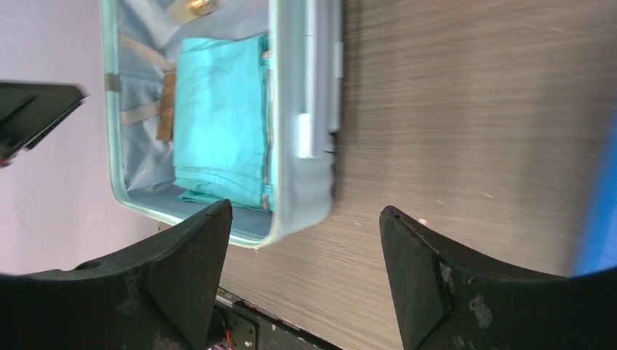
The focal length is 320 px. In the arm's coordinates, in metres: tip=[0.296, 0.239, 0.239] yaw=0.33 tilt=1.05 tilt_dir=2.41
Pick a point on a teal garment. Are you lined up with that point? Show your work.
Teal garment: pixel (219, 113)
Going straight down, the gripper lands at: (447, 189)
Error right in the image ≈ -0.296 m
Error up in the image ≈ 0.099 m
Image right, in the arm's axes = (cos(yaw), sin(yaw)) = (cos(0.33), sin(0.33)) = (0.946, 0.324)
Image up, in the arm's axes = (-sin(yaw), cos(yaw)) = (-0.324, 0.946)
Move = error right × image right + error up × image up = -0.296 × (0.946, 0.324) + 0.099 × (-0.324, 0.946) = (-0.312, -0.002) m
New position = tip + move = (0.296, 0.239) + (-0.312, -0.002) = (-0.016, 0.237) m
Length of the move = √((-0.312)² + (-0.002)²) = 0.312 m
Lined up (within 0.02 m)? 0.312 ≥ 0.02, so no
